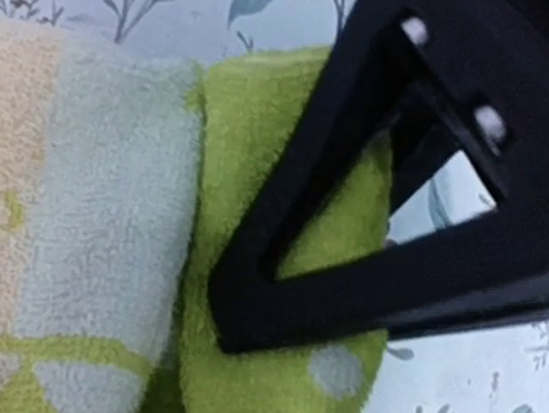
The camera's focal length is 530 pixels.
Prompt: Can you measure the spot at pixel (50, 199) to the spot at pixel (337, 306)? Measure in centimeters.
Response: I'd say 5.4 cm.

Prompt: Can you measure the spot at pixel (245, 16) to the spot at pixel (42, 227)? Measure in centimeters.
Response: I'd say 9.0 cm.

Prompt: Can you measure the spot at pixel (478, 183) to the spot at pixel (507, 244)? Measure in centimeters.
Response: I'd say 10.6 cm.

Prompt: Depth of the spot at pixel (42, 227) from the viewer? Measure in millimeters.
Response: I'd estimate 88 mm.

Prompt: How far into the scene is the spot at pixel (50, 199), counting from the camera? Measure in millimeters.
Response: The camera is 89 mm from the spot at pixel (50, 199).

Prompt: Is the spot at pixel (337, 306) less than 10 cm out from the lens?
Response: Yes.

